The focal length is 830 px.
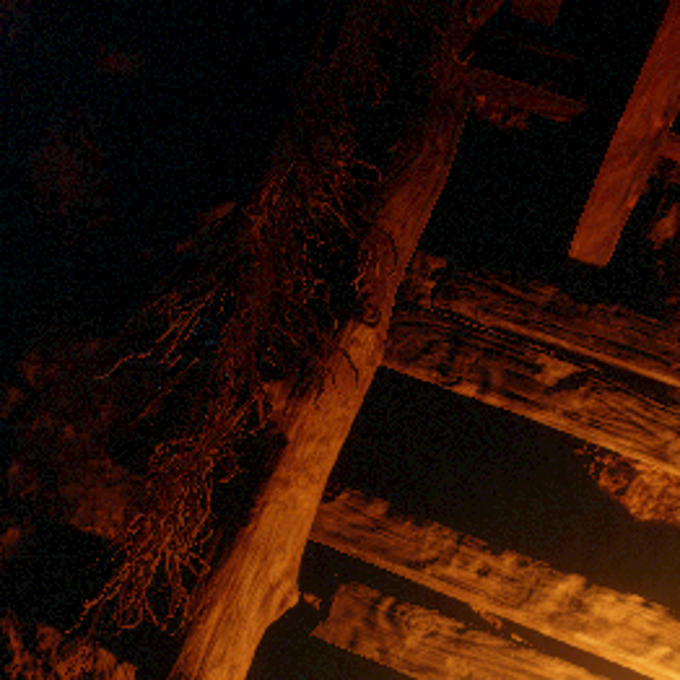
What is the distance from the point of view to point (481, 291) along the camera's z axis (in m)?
3.08

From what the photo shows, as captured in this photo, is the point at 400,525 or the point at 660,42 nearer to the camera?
the point at 660,42

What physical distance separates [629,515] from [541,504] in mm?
339

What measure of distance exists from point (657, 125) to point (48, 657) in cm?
315

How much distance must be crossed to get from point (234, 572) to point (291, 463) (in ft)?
1.31

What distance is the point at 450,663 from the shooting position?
287 centimetres

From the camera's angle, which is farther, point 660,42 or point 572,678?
point 572,678

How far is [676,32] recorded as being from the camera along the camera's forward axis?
8.23 ft

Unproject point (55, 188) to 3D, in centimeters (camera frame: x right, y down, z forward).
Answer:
(-114, -60, 358)

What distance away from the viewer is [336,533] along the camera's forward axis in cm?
299

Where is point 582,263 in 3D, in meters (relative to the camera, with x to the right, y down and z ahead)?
(0.91, -0.27, 3.08)

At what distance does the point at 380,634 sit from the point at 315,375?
1073 mm

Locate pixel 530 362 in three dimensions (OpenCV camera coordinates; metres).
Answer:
(0.71, 0.09, 3.00)

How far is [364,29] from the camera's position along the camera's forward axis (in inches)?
109

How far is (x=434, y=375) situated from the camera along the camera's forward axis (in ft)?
10.0

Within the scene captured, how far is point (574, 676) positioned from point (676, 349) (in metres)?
1.23

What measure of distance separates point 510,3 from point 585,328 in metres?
1.14

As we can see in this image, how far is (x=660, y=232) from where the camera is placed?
3.06 metres

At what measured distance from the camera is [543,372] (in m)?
2.99

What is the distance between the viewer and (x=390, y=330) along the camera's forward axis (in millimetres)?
3103
